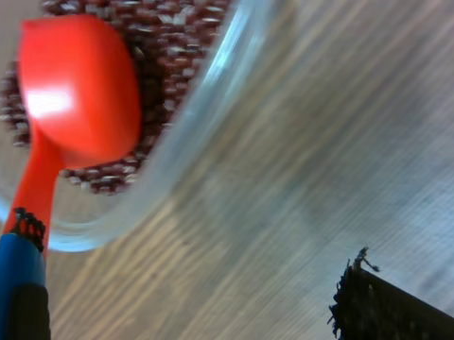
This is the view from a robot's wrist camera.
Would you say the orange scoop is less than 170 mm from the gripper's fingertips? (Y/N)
Y.
